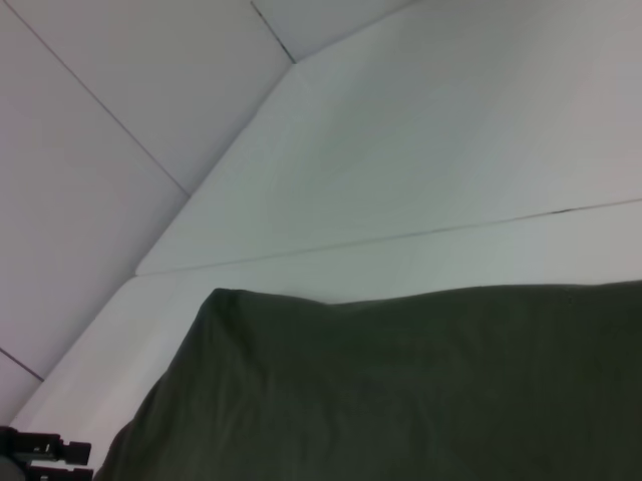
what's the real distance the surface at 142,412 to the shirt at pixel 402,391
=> Approximately 28.7 cm
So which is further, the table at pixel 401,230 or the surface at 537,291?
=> The table at pixel 401,230
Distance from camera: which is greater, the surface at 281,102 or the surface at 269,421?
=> The surface at 281,102
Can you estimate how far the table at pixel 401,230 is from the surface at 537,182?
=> Approximately 14.0 cm
